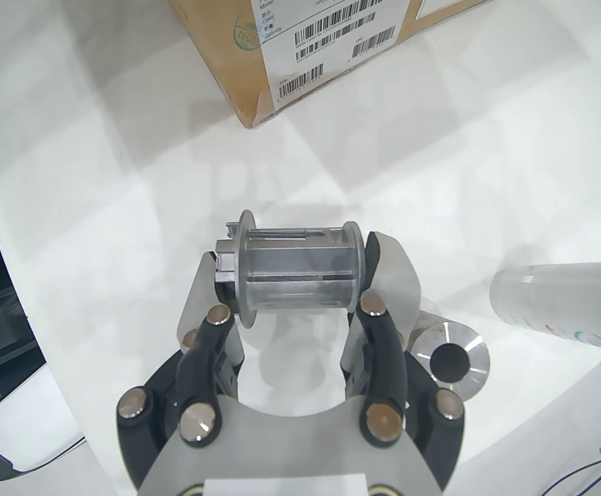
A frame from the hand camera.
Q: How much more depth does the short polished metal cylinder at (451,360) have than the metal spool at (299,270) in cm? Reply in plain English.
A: In this image, the short polished metal cylinder at (451,360) is behind the metal spool at (299,270) by roughly 2.2cm.
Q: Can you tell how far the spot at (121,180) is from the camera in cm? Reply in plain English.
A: In this image, the depth of the spot at (121,180) is roughly 18.2cm.
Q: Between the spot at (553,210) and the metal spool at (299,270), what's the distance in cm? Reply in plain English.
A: The distance separating the spot at (553,210) and the metal spool at (299,270) is roughly 18.9cm.
